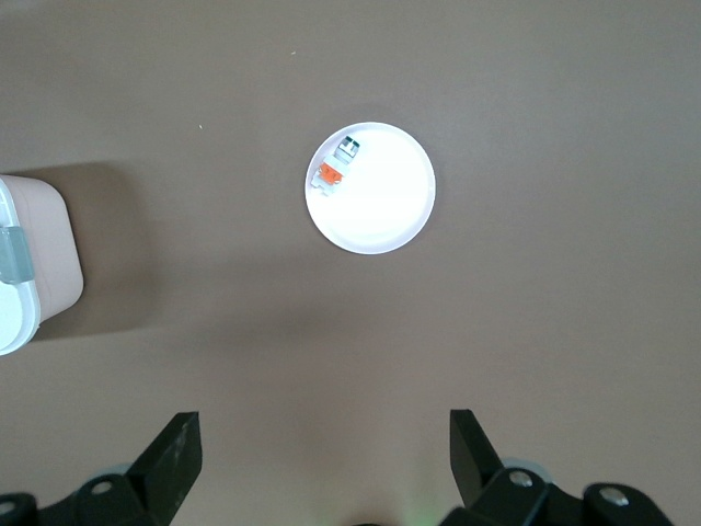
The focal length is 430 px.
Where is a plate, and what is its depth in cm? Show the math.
Position in the image: (385, 209)
Edges: (324, 142), (417, 235)
Size in pixels = sqrt((417 - 324)^2 + (235 - 142)^2) = 132 px
Actual size ≈ 18.6 cm
Depth = focal length * actual size / size in pixels = 430 * 18.6 / 132 = 60.6 cm
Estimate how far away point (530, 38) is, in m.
0.576
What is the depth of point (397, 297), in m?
0.642
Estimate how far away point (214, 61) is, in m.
0.589
